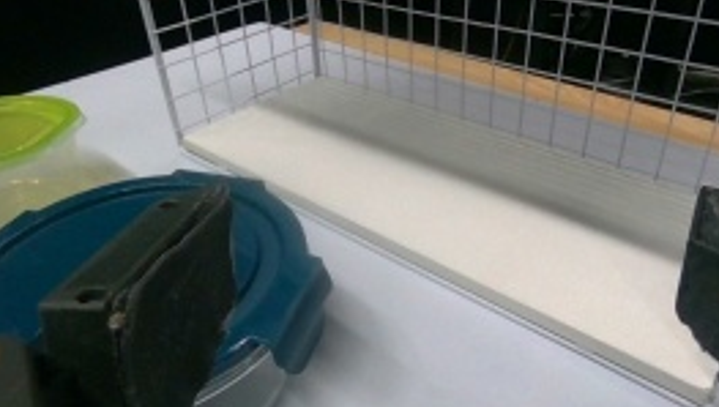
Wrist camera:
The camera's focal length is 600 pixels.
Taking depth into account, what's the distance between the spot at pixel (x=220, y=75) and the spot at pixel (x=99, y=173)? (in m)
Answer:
About 0.197 metres
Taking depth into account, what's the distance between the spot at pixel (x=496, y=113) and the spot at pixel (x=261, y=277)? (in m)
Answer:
About 0.318 metres
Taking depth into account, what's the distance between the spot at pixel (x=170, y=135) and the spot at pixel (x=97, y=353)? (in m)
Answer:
About 0.459 metres
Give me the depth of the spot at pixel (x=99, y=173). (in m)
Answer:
About 0.455 metres
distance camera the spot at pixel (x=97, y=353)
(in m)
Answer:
About 0.069 metres
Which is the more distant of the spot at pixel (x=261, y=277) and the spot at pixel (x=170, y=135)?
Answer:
The spot at pixel (x=170, y=135)
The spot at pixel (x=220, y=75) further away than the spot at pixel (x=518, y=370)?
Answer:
Yes
